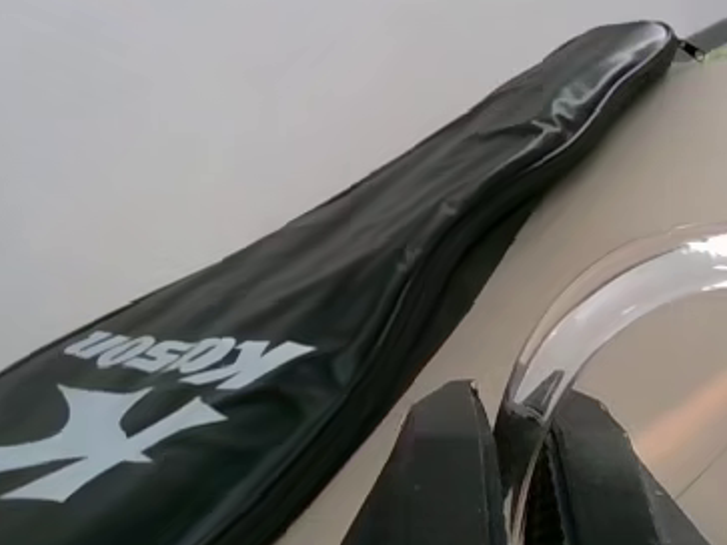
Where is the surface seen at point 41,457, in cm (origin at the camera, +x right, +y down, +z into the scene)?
(-12.1, 7.0, 30.1)

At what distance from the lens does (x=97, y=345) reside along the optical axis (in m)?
0.39

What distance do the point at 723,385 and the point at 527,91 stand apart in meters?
0.31

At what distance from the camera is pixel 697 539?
0.07 meters

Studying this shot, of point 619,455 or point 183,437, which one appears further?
point 183,437

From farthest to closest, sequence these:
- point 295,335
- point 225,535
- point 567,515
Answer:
point 295,335
point 225,535
point 567,515

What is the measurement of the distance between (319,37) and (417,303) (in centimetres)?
50.0

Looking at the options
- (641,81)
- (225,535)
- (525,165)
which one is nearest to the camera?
(225,535)

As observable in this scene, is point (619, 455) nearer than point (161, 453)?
Yes

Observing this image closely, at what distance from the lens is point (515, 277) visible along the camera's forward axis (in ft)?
1.20

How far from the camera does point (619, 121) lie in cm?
52.0

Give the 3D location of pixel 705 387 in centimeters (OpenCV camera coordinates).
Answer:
(11.1, 3.7, 24.8)

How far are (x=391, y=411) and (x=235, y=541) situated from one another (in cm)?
8.2

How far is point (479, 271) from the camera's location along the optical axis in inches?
14.62

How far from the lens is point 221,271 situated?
16.97 inches

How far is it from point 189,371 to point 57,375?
0.09 meters

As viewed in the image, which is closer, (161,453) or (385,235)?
(161,453)

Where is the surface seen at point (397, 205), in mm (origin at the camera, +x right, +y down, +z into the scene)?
(18, -33, 406)

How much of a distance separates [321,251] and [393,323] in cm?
8.9

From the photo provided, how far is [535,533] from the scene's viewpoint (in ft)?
0.24

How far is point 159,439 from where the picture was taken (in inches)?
10.97

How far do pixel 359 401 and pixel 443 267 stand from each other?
0.09m

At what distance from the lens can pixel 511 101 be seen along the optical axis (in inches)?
20.20
